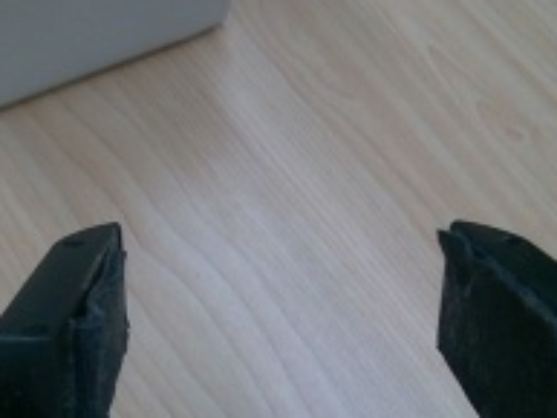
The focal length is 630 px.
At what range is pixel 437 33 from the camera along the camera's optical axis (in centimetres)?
34.3

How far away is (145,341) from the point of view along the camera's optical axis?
0.223 meters

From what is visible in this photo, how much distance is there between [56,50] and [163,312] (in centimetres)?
11.0

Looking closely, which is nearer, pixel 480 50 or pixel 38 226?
pixel 38 226

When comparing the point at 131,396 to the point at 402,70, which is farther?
the point at 402,70

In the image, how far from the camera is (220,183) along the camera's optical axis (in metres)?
0.263

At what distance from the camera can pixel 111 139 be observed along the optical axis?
0.848ft

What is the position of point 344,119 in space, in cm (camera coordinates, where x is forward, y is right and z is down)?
(29.8, 3.0, -4.2)

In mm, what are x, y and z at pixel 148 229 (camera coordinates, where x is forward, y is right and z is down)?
(244, -51, 8)

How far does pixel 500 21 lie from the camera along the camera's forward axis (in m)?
0.361

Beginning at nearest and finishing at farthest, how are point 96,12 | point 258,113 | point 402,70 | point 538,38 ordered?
point 96,12
point 258,113
point 402,70
point 538,38

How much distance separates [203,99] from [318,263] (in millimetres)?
90

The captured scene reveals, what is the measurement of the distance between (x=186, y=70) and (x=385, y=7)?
122mm

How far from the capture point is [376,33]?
0.330m

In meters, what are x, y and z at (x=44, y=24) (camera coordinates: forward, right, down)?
(0.225, -0.086, -0.068)

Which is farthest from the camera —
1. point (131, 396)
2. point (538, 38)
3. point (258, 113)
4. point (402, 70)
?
point (538, 38)

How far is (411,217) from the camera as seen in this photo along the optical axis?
0.281 m

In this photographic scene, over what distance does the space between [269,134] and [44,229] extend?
4.19 inches

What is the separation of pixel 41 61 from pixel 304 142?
117 mm

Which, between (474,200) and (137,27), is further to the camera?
(474,200)

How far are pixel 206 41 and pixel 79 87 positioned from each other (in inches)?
2.60

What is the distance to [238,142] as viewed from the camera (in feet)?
0.903

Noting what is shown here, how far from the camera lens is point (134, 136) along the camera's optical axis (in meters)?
0.262
